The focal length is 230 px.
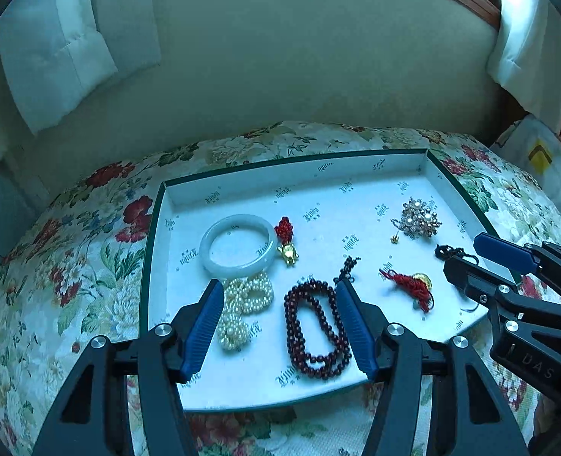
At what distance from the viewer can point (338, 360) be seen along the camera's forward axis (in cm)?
14.1

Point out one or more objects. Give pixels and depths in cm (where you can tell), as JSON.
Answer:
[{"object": "pearl strand", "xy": [243, 303]}, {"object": "dark red bead bracelet", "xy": [317, 326]}, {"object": "jewelry tray", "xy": [159, 224], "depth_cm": 20.0}, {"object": "white bangle", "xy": [238, 246]}]

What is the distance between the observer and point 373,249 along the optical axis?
20.4cm

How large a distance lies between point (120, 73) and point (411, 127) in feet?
1.981

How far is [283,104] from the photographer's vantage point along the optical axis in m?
0.402

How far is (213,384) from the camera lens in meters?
0.135

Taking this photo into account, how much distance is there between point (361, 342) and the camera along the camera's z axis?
0.076 metres

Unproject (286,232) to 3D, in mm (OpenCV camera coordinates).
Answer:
(6, 4, 207)

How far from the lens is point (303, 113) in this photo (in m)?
0.423

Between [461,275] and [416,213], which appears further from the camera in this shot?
[416,213]

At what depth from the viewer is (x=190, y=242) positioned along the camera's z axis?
21.4 cm

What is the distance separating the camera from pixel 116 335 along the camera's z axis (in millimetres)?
153

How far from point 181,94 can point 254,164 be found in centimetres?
24.9

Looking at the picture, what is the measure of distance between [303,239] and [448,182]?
0.197 metres

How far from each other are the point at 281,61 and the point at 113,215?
14.54 inches

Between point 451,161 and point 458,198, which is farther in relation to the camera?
point 451,161

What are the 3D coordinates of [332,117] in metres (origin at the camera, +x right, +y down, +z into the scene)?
(0.108, -0.229, 0.440)

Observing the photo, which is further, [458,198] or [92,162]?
[92,162]
